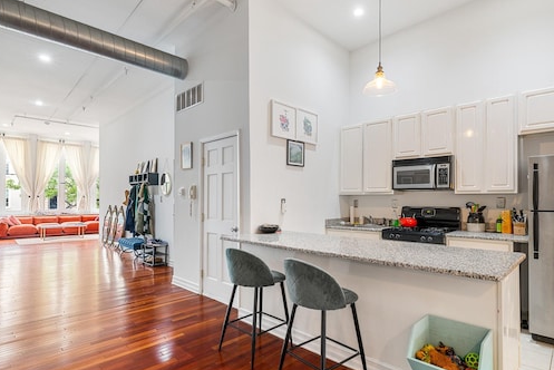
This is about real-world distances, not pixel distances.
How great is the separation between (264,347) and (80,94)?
703 cm

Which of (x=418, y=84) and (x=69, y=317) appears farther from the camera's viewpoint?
(x=418, y=84)

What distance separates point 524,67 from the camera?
133 inches

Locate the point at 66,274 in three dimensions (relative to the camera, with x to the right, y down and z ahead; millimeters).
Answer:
(-3479, 1514, 5526)

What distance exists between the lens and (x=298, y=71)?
4.17 meters

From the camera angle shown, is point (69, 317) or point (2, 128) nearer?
point (69, 317)

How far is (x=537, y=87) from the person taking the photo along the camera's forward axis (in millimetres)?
3238

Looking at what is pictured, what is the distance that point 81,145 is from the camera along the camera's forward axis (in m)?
12.6

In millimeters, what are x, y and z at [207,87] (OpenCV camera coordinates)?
(-881, -1266, 4307)

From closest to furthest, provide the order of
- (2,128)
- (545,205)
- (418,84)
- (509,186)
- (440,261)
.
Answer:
(440,261) < (545,205) < (509,186) < (418,84) < (2,128)

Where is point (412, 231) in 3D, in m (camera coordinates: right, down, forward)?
(1.60, 0.54, 3.54)

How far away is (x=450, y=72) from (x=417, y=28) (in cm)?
84

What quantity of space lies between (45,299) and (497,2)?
6598mm

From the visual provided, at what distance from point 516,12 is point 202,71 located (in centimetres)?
385

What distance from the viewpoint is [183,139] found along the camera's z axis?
4.75 metres

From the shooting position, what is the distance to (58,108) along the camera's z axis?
8509mm

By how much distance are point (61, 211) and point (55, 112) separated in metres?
4.83

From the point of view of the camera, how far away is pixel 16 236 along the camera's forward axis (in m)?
10.2

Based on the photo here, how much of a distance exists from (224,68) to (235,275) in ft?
8.59

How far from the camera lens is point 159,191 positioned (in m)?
6.76

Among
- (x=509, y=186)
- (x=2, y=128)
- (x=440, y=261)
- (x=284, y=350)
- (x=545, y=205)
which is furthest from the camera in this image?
(x=2, y=128)

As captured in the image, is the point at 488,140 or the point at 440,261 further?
the point at 488,140

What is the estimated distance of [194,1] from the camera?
3893 mm
